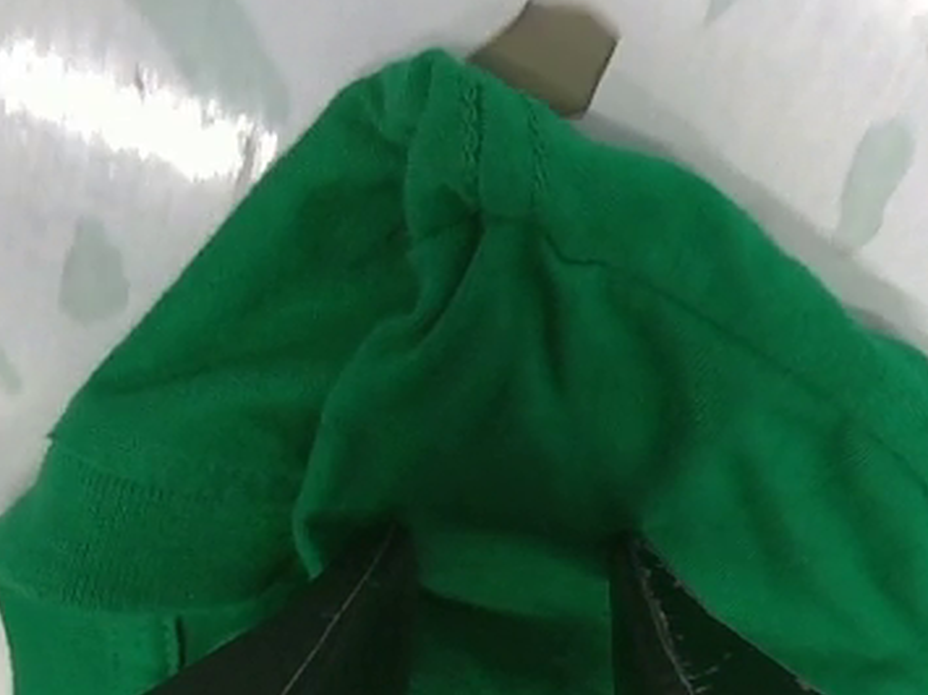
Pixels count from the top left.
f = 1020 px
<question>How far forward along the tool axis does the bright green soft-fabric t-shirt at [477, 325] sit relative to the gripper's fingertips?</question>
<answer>About 1.2 cm</answer>
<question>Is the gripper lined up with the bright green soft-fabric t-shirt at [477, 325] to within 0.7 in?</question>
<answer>No</answer>
